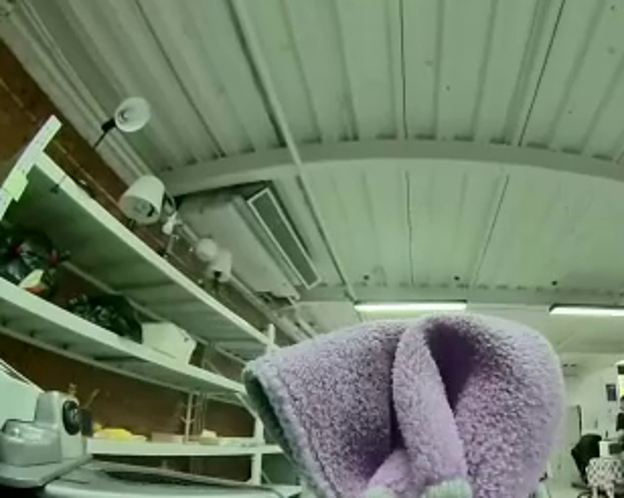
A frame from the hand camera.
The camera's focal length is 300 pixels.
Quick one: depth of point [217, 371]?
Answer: 2.78 metres
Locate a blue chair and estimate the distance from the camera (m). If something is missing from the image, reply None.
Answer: None
